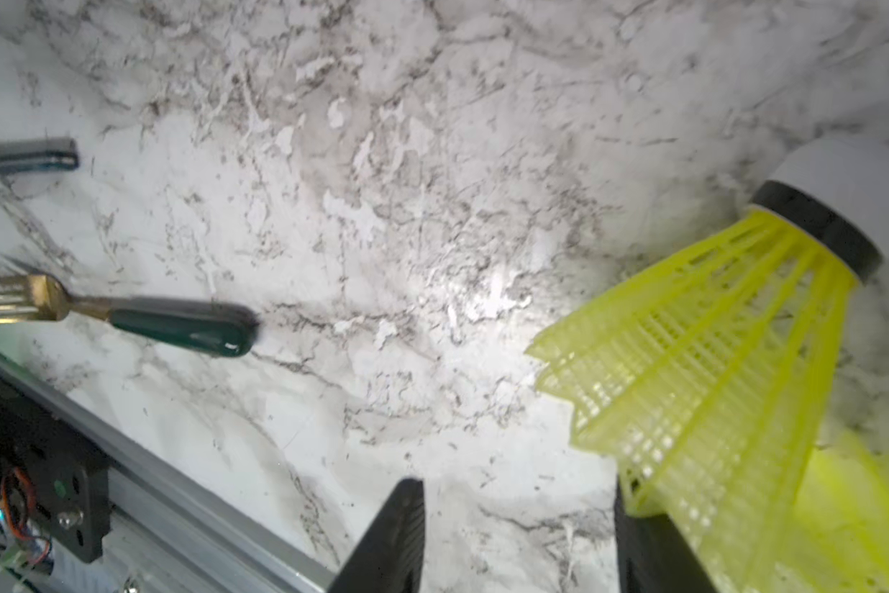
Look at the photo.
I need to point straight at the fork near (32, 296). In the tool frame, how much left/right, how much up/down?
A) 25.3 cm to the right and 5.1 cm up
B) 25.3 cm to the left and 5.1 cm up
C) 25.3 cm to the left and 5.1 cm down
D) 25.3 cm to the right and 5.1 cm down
C
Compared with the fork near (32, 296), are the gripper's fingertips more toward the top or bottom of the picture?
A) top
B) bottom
B
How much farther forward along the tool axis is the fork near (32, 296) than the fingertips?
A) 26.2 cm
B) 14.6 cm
B
